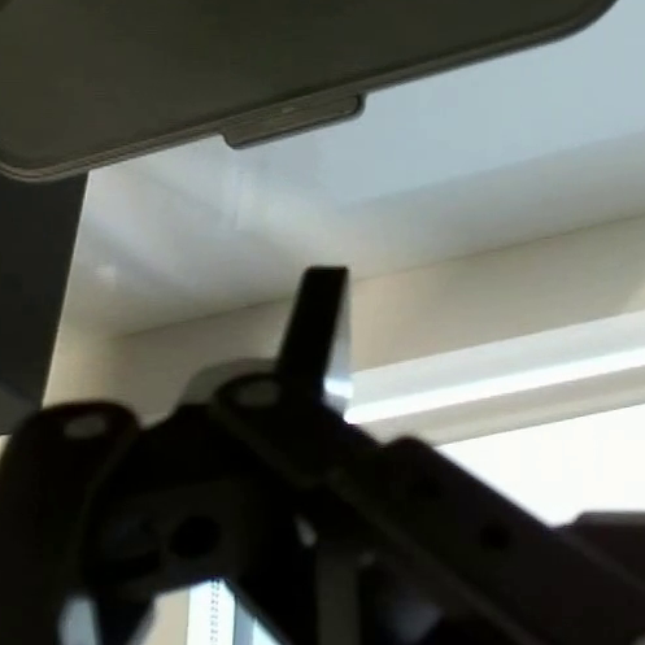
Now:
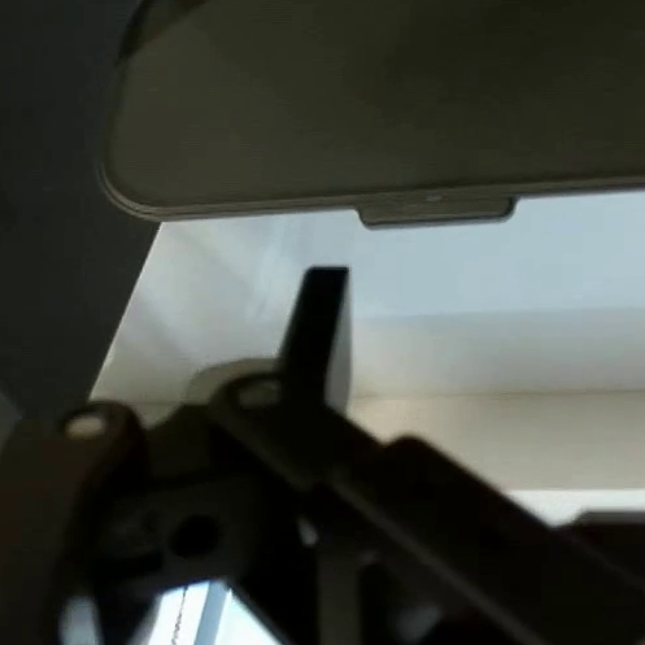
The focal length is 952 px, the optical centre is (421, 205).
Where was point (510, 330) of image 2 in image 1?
[466, 193]
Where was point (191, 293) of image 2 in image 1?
[159, 224]
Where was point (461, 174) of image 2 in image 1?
[311, 80]
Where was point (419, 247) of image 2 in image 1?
[359, 133]
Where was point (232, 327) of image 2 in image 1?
[210, 247]
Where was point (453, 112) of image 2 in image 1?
[295, 20]
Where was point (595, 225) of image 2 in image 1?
[521, 77]
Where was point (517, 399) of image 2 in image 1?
[488, 255]
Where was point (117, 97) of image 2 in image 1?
out of view
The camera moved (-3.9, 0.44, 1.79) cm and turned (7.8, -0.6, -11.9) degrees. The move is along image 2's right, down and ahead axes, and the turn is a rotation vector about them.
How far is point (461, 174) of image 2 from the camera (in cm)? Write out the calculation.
In image 1: (311, 80)
Lens distortion: small
Without the rotation = (311, 80) rotated by (-7.8, 0.6, 11.9) degrees = (337, 191)
Parallax in x = 337 - 461 = -124 px
Pixels from centre = 337 - 421 = -84 px
Depth = (focal length * move right - pixels from centre * move ahead) / parallax = (952 * (-3.9) - (-84) * 1.79) / (-124) = (-3712.8 - (-150.36)) / (-124) = -3562.44 / (-124) = 28.7 cm
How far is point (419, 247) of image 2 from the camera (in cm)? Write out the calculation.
In image 1: (359, 133)
Lens distortion: small
Without the rotation = (359, 133) rotated by (-7.8, 0.6, 11.9) degrees = (372, 252)
Parallax in x = 372 - 419 = -47 px
Pixels from centre = 372 - 421 = -49 px
Depth = (focal length * move right - pixels from centre * move ahead) / parallax = (952 * (-3.9) - (-49) * 1.79) / (-47) = (-3712.8 - (-87.71)) / (-47) = -3625.09 / (-47) = 77.1 cm
